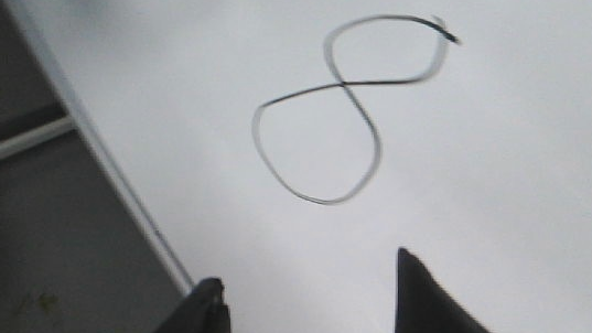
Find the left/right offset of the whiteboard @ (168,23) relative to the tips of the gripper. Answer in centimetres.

12.6 cm left

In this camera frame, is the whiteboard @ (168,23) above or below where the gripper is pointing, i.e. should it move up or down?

Up

